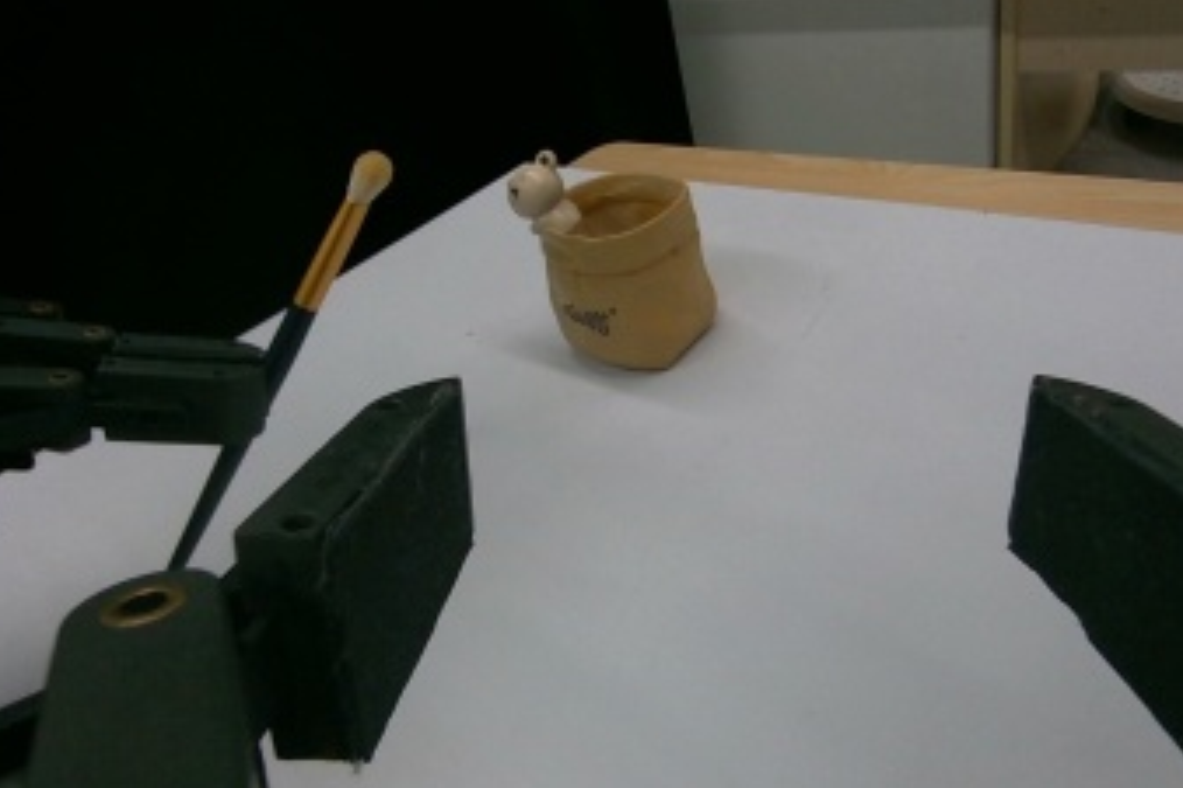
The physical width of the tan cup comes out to 7.5 cm.
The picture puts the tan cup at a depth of 34.9 cm.
